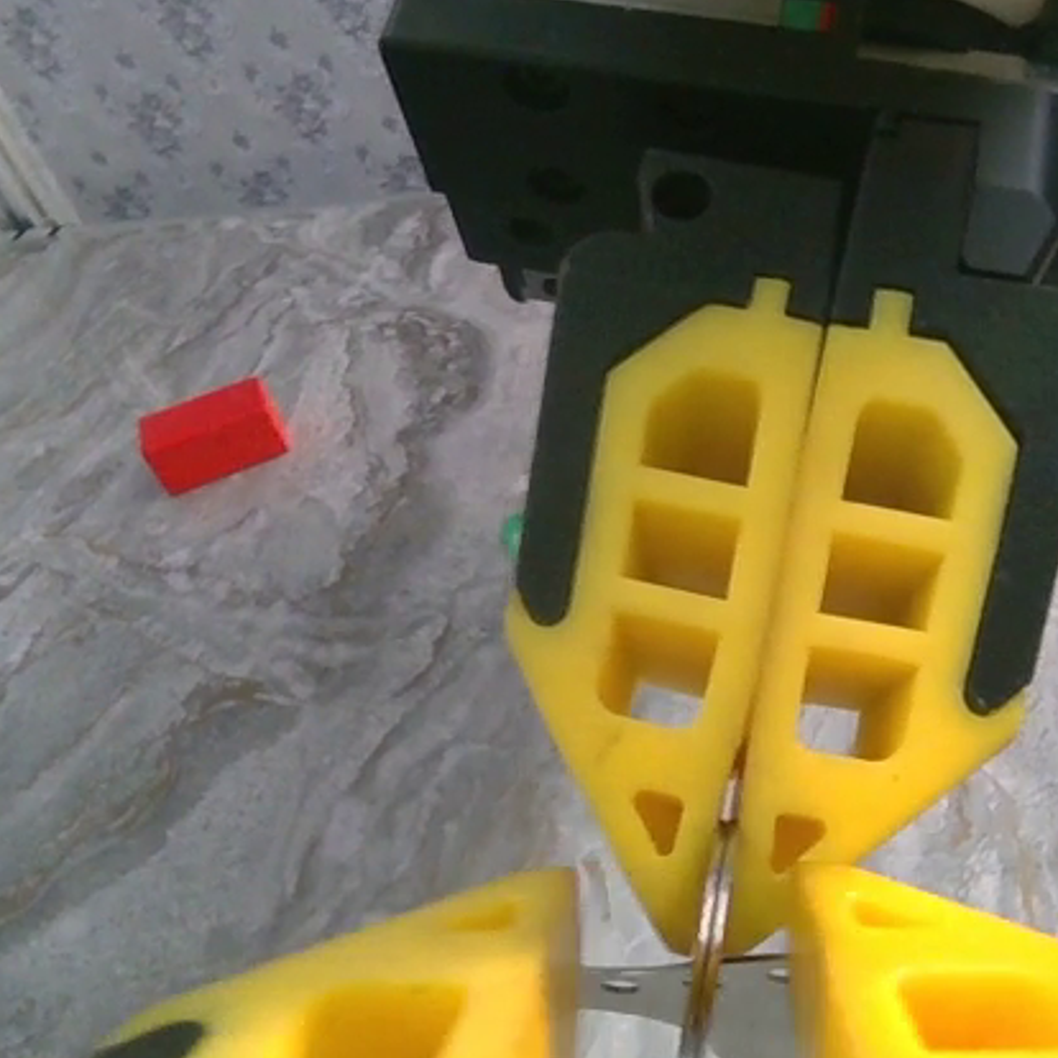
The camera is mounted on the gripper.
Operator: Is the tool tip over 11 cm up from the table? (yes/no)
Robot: yes
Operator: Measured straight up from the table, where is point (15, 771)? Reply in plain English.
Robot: It's 0.0 cm up.
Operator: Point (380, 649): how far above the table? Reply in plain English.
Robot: Its height is 0.0 cm.
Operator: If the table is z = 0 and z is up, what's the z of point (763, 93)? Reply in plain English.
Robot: Its height is 25.8 cm.
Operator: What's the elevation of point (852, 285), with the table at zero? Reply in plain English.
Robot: It's 24.6 cm up.
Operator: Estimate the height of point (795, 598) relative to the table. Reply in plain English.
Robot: Its height is 22.6 cm.
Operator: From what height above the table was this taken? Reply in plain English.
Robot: The camera is at 29.9 cm.
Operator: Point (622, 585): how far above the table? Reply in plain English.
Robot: Its height is 22.8 cm.
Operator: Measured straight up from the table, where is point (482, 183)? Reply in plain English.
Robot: Its height is 24.6 cm.
